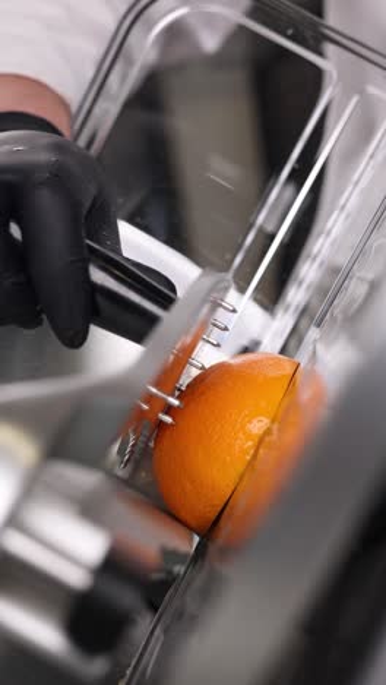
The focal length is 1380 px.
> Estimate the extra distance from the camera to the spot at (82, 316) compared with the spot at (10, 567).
Approximately 0.151m.
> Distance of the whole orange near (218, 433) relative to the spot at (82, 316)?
Roughly 0.075m in a straight line.
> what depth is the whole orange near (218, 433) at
Its depth is about 0.545m.
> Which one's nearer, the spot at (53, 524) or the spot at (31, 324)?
the spot at (53, 524)
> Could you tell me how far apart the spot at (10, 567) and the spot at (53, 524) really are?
About 0.018m, straight-line.
